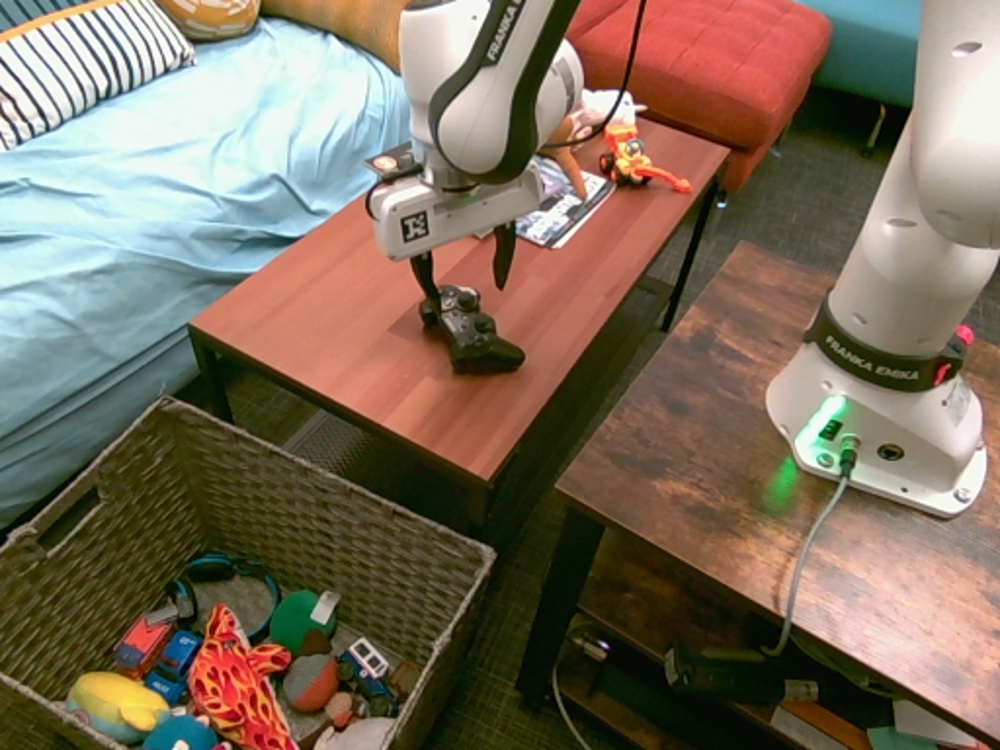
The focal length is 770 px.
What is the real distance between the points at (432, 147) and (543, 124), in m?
0.15
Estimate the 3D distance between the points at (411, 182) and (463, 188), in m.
0.06
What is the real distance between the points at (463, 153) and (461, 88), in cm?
5.2
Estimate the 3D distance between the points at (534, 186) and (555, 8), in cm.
30.4
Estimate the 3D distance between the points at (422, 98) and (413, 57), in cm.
3.8
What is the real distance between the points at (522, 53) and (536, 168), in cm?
25.6
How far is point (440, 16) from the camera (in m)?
0.68
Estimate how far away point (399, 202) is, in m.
0.79
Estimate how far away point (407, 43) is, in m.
0.71
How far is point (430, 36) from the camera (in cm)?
69.4
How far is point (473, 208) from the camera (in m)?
0.84
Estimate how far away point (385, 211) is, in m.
0.79
